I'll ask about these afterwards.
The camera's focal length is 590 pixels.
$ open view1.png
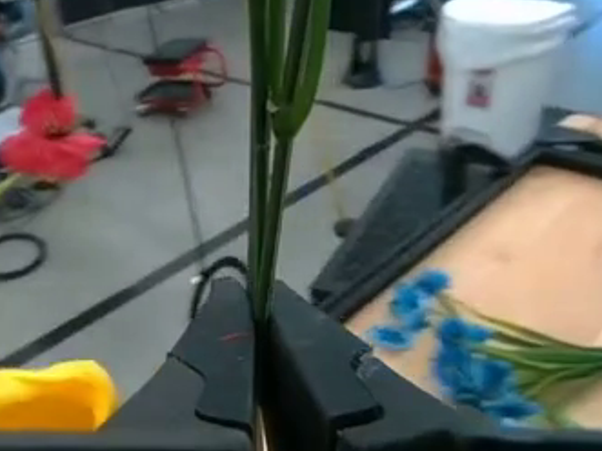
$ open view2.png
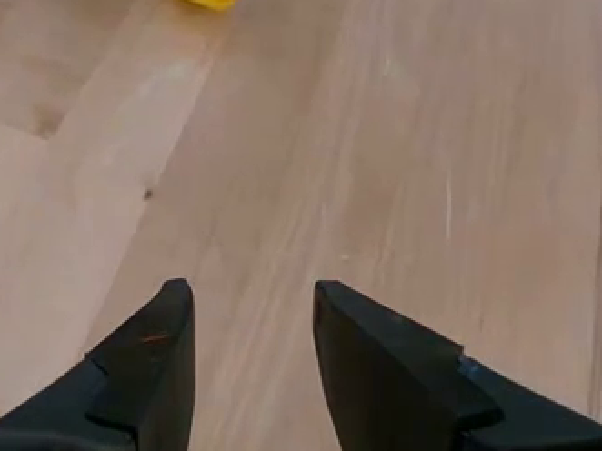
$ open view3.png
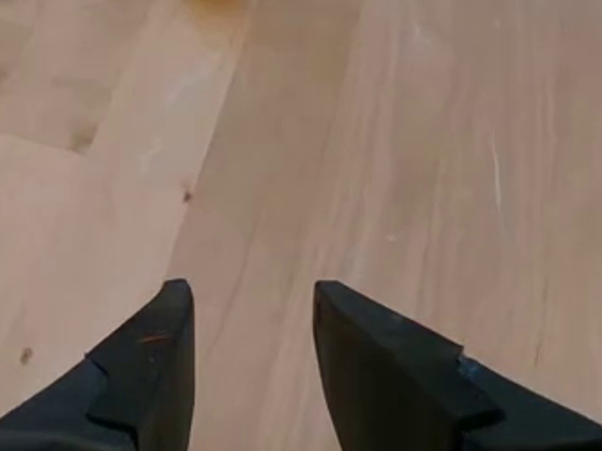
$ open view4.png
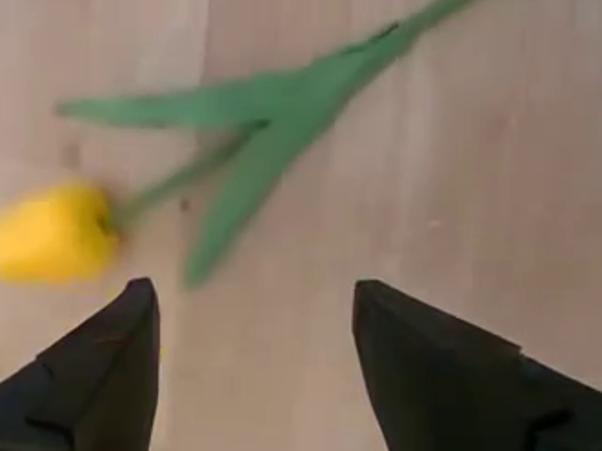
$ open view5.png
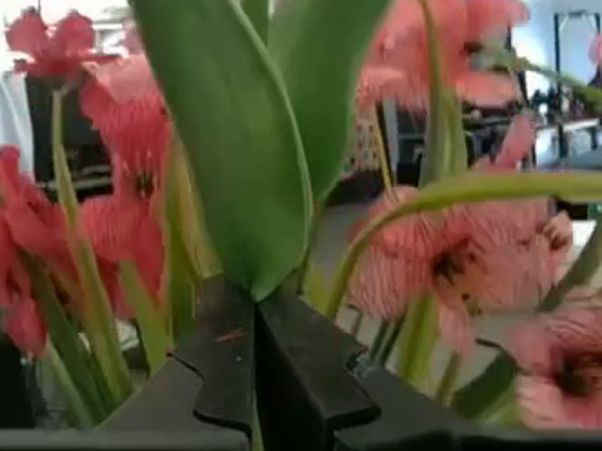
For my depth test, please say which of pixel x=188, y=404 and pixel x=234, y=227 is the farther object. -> Pixel x=234, y=227
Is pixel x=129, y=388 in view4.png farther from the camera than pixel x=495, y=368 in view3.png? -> Nope
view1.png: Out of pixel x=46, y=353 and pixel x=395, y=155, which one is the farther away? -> Pixel x=395, y=155
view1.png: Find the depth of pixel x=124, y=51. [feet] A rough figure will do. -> 14 ft
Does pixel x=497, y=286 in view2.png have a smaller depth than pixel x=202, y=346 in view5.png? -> Nope
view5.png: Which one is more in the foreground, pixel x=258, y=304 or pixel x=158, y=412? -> Pixel x=158, y=412
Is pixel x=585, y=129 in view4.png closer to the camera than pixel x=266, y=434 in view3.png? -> Yep
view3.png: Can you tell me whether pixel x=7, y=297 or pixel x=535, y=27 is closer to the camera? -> Pixel x=7, y=297
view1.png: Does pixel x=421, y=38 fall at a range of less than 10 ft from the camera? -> Nope
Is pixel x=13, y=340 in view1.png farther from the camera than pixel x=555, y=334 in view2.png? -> Yep
